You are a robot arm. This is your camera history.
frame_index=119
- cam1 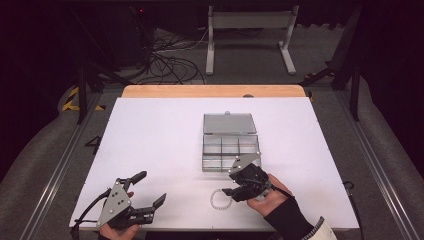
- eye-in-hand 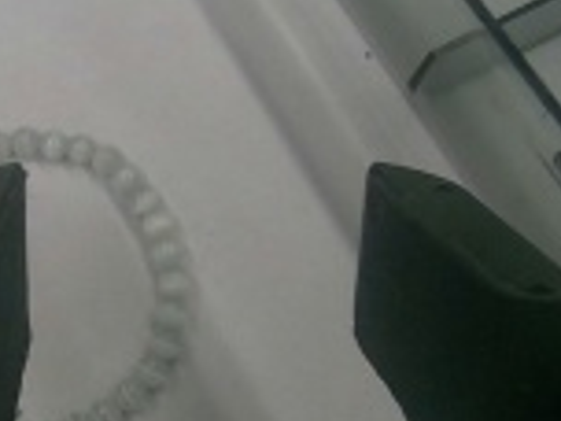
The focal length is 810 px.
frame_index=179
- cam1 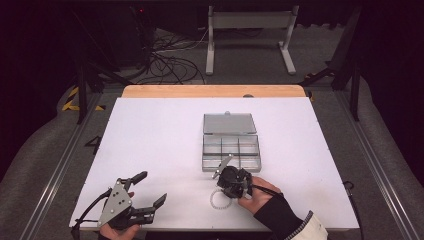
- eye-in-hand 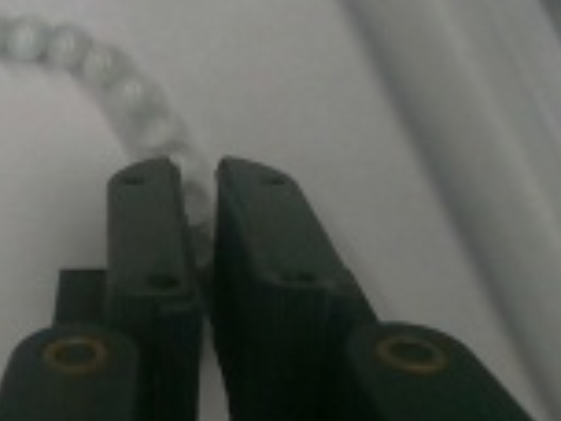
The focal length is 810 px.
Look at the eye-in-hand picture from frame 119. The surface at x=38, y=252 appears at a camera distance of 153 mm.
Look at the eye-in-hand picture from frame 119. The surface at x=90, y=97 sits 164 mm from the camera.
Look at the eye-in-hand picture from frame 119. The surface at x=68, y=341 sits 149 mm from the camera.
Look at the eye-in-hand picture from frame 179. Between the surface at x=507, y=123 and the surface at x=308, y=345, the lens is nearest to the surface at x=308, y=345.
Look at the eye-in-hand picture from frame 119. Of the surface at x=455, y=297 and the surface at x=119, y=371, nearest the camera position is the surface at x=455, y=297.
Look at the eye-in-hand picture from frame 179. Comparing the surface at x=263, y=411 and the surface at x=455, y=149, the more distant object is the surface at x=455, y=149.
